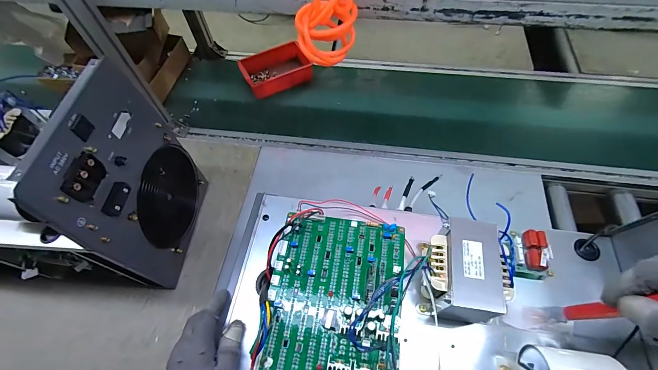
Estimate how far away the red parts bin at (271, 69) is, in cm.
94.7
